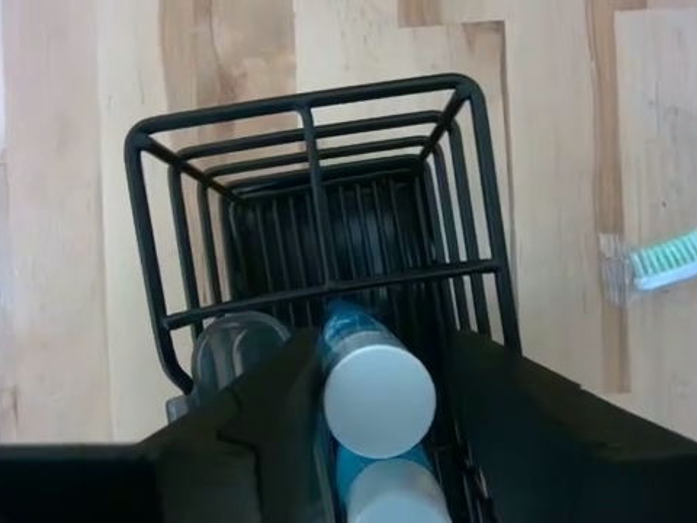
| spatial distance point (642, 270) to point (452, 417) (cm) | 9.8 |
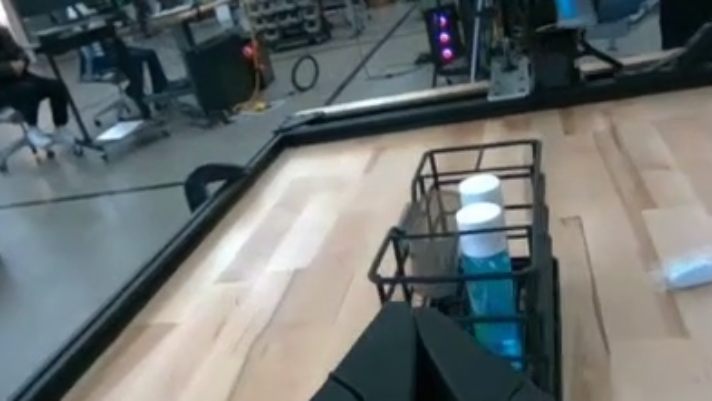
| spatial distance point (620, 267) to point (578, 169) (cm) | 17.8 |
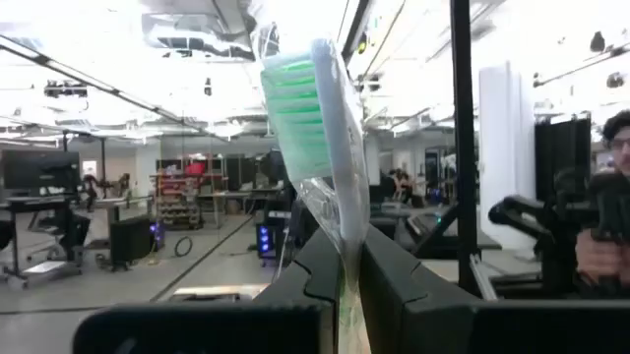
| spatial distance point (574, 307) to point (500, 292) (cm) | 84.4 |
